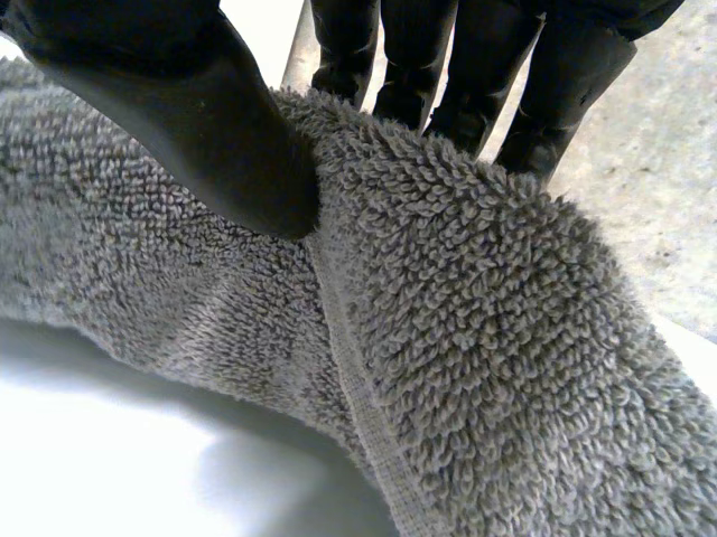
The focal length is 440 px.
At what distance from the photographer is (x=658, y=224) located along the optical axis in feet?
1.94

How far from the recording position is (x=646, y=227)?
600 mm

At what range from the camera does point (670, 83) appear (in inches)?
22.33

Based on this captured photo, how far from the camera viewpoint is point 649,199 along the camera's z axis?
1.951 feet

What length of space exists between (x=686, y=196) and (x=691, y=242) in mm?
61

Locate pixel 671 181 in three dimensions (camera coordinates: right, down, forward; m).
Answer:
(0.419, -0.110, 0.577)

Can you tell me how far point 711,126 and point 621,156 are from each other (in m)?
0.10

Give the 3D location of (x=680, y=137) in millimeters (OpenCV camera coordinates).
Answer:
(423, -166, 567)

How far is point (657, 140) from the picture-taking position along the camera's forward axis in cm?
58.2

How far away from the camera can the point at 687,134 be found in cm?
56.3

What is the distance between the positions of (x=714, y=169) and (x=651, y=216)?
8.6cm

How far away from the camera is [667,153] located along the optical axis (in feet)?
1.89

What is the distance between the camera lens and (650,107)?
0.58 meters

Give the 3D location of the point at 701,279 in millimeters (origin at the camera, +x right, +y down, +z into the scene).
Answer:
(453, 19, 570)

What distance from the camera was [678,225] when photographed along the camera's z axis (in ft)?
1.90
